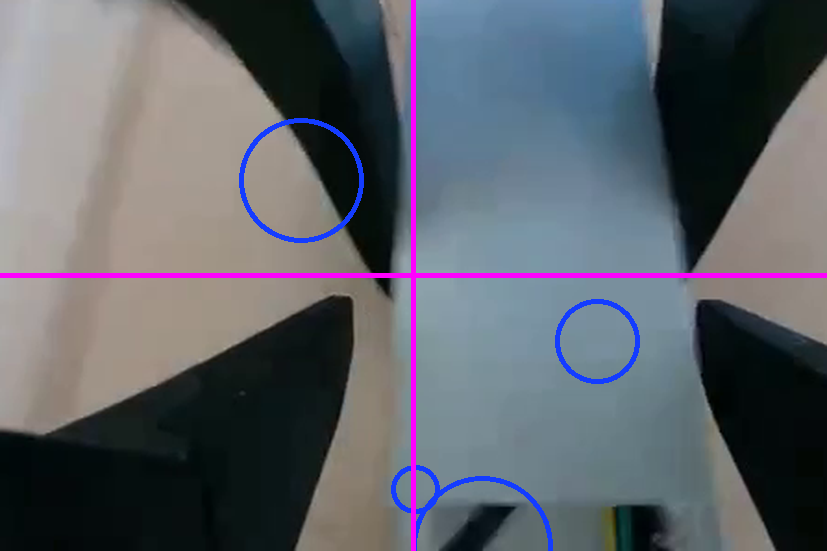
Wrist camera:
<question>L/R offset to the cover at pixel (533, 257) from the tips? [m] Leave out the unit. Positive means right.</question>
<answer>+0.001</answer>
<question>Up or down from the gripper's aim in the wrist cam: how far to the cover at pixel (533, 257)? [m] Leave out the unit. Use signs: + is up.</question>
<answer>+0.012</answer>
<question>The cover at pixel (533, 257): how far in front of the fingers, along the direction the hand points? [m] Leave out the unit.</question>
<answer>0.005</answer>
